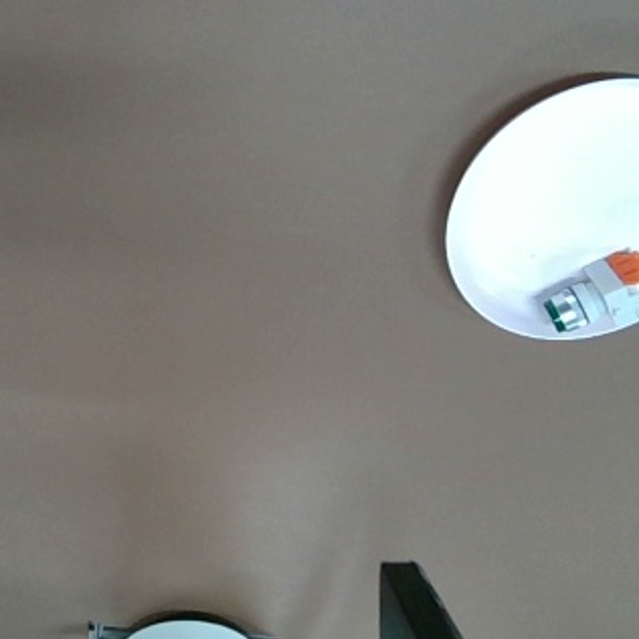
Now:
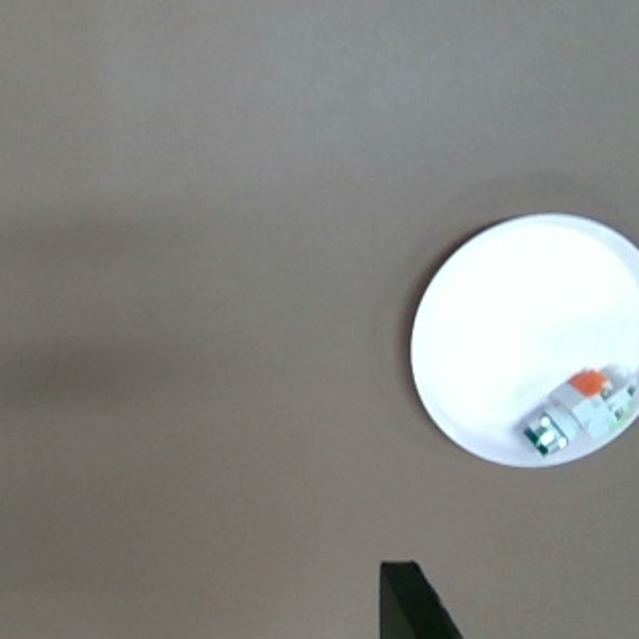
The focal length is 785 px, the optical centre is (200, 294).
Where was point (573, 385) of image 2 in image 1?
[610, 264]
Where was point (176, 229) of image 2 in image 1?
[206, 27]
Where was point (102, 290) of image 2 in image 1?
[108, 89]
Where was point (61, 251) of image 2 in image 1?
[63, 36]
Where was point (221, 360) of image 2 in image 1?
[235, 186]
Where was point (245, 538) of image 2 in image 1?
[231, 365]
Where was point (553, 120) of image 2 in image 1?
out of view
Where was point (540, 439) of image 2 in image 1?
[561, 316]
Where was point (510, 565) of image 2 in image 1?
[490, 419]
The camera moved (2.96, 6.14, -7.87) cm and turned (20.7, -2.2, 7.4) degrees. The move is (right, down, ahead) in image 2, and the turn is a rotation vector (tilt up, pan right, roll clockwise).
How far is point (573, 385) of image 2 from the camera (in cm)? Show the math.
Same point in image 1: (610, 264)
Lens distortion: small
With the camera's turn undone = (610, 264) rotated by (-20.7, 2.2, -7.4) degrees = (679, 499)
Shift in y = 499 - 385 = 114 px
Pixels from centre = 499 - 294 = 205 px
Depth = (focal length · move down - pixels from centre · move ahead) / shift = (785 · 6.14 - 205 · (-7.87)) / 114 = (4819.9 - (-1613.35)) / 114 = 6433.25 / 114 = 56.4 cm
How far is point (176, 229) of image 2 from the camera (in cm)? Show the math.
Same point in image 1: (206, 27)
Lens distortion: small
With the camera's turn undone = (206, 27) rotated by (-20.7, 2.2, -7.4) degrees = (220, 319)
Shift in y = 319 - 229 = 90 px
Pixels from centre = 319 - 294 = 25 px
Depth = (focal length · move down - pixels from centre · move ahead) / shift = (785 · 6.14 - 25 · (-7.87)) / 90 = (4819.9 - (-196.75)) / 90 = 5016.65 / 90 = 55.7 cm
